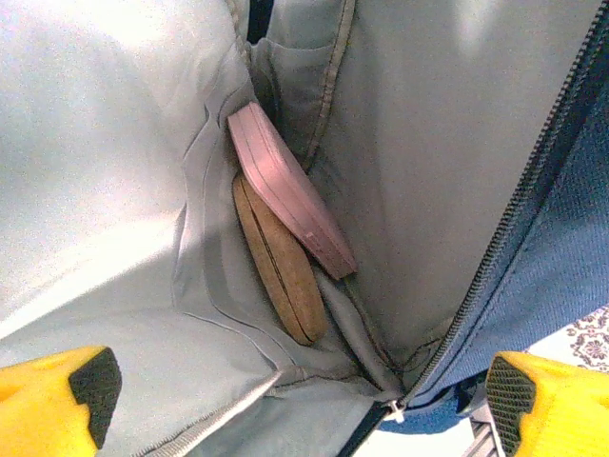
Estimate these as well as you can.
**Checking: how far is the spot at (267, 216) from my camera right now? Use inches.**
13.2 inches.

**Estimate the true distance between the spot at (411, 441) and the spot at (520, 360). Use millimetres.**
544 millimetres.

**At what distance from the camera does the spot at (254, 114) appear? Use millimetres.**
327 millimetres.

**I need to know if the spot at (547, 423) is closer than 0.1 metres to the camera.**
Yes.

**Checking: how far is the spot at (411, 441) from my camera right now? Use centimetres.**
53.9 centimetres.

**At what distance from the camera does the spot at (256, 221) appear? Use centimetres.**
33.5 centimetres.

